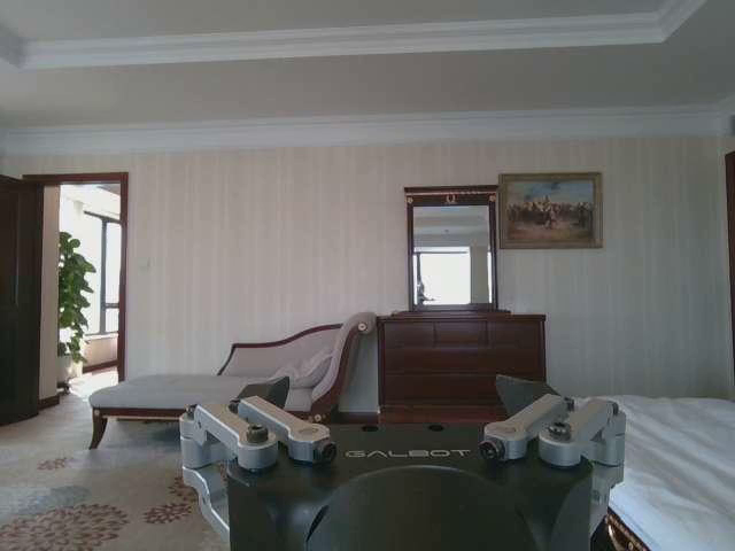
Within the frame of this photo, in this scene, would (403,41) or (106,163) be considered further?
(106,163)

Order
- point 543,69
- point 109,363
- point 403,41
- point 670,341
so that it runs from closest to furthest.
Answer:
point 403,41
point 543,69
point 670,341
point 109,363

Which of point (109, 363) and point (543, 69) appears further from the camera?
point (109, 363)

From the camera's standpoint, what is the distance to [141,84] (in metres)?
3.006

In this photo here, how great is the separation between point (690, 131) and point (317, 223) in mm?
3040

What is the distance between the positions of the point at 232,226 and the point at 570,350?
2871 millimetres

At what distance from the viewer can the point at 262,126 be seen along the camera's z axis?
143.39 inches

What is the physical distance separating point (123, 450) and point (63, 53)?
2.512 m

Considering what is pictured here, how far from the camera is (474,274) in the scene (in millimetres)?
3567

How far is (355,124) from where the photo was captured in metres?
3.637

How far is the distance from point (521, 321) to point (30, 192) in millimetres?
4033

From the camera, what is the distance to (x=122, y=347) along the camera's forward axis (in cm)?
361.4

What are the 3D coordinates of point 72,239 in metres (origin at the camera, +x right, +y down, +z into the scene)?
(-2.890, -0.416, 4.391)

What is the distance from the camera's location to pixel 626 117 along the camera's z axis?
3564 millimetres

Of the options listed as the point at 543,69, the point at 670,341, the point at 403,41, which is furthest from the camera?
the point at 670,341

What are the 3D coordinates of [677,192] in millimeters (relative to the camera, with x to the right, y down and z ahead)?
(2424, -706, 3531)

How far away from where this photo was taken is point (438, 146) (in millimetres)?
3658

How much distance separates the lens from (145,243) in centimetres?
372.6

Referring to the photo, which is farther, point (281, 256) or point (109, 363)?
point (109, 363)

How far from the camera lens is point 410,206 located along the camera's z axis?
3582 mm

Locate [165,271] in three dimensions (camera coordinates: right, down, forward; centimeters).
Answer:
(-166.6, -8.5, 370.8)

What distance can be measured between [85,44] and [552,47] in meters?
2.814

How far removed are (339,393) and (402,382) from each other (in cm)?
47.8
